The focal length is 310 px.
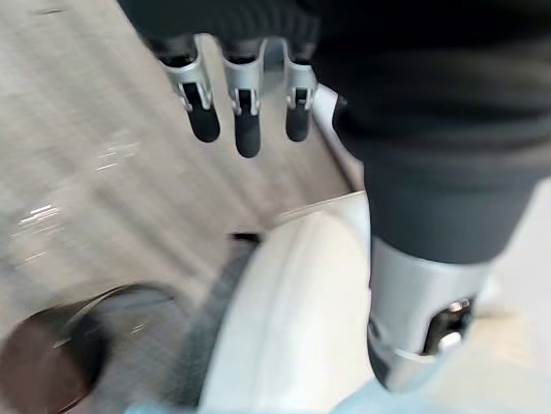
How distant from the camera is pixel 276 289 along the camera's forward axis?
0.64 metres

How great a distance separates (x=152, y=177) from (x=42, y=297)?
0.34 m

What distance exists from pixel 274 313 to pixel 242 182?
493 millimetres

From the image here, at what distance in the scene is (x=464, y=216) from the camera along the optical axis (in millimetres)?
62

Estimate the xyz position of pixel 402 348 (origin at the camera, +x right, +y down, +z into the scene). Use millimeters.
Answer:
(45, 50, 113)

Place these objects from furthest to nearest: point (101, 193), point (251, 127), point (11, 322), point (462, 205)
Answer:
point (101, 193)
point (11, 322)
point (251, 127)
point (462, 205)

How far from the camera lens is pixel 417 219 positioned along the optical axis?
0.221ft

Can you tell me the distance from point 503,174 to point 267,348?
22.44 inches

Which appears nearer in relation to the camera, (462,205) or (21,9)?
(462,205)

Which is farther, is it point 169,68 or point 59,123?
point 59,123

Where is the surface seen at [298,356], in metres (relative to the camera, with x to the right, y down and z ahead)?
(0.041, 0.268, 0.570)

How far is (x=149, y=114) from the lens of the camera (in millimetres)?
830

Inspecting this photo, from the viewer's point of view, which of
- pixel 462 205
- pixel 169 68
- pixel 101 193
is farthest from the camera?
pixel 101 193

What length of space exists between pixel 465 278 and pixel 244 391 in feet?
1.79

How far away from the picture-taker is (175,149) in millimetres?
860

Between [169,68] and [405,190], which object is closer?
[405,190]

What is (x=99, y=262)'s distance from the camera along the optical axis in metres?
0.68

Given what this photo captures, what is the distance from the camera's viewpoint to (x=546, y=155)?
0.05 metres

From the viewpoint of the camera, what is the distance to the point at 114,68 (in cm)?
79.2

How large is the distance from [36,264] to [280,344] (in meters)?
0.47

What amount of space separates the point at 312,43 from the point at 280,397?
0.58 meters

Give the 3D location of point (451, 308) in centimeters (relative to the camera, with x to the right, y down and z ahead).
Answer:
(4.2, 2.5, 7.6)

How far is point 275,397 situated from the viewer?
1.711 ft
